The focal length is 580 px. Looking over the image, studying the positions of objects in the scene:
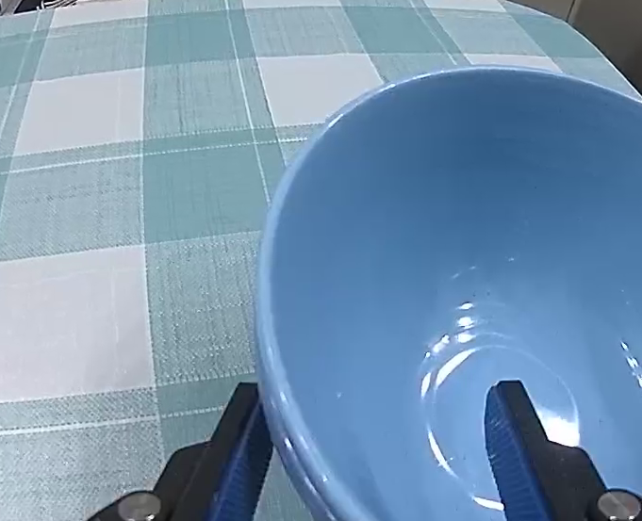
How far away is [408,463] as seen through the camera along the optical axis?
15.2cm

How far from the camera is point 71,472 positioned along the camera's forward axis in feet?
0.61

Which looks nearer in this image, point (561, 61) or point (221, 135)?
point (221, 135)

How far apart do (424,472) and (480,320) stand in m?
0.06

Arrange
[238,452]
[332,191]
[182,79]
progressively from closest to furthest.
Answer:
1. [238,452]
2. [332,191]
3. [182,79]

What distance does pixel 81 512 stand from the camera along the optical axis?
176 millimetres

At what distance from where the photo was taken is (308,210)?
0.14m

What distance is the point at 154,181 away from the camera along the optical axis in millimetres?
282

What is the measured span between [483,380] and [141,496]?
0.399ft

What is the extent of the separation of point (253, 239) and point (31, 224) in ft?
0.36

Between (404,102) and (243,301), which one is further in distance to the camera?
(243,301)

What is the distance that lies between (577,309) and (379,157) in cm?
8.9

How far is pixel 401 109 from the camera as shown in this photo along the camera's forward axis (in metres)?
0.16

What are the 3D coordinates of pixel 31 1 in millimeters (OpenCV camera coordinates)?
(-751, -642, 1229)

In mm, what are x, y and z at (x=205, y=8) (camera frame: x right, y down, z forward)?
(-90, -189, 402)

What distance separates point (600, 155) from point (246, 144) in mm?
188

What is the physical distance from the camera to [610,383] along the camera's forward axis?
0.571 feet

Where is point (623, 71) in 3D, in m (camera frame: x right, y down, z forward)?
(0.434, -0.276, 0.722)

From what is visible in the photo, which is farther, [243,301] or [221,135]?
[221,135]

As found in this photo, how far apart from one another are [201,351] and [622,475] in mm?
160

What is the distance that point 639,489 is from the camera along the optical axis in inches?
5.85

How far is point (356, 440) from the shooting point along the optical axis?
14.2 centimetres

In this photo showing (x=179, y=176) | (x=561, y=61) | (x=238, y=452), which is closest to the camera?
(x=238, y=452)
